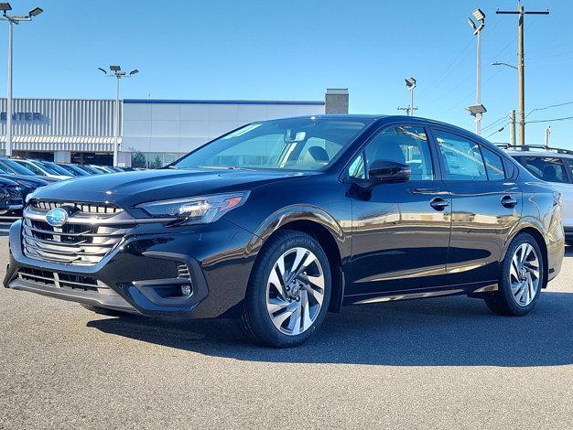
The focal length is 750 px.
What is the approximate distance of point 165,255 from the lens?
14.6 feet

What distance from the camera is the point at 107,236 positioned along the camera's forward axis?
4.56 metres

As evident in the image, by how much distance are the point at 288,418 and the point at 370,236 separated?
6.75ft

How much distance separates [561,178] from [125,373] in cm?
1080

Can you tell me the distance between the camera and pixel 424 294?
5.92 m

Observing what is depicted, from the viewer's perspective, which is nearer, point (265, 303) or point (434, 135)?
point (265, 303)

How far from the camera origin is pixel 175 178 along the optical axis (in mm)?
5006

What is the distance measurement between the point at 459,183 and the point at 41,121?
5792 centimetres

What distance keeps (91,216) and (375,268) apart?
2.05m

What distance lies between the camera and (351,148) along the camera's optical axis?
560cm

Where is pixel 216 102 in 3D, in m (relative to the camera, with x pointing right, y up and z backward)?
(-5.19, 8.39, -56.00)

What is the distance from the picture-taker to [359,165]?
18.4 feet

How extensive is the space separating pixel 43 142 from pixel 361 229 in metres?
57.9

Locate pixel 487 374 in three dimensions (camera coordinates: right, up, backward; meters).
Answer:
(1.23, -0.98, -4.63)

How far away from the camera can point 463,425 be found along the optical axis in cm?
365

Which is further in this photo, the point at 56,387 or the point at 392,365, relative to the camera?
the point at 392,365

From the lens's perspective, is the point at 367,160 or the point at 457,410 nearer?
the point at 457,410

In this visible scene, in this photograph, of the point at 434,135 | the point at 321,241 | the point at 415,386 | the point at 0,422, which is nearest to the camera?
the point at 0,422

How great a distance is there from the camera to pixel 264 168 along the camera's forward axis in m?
5.63

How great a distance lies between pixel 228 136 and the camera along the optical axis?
669 centimetres

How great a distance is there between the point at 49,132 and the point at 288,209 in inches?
2295

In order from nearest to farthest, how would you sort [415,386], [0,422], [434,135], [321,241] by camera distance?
[0,422] < [415,386] < [321,241] < [434,135]

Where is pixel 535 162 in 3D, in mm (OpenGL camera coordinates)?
(4297, 910, -13066)
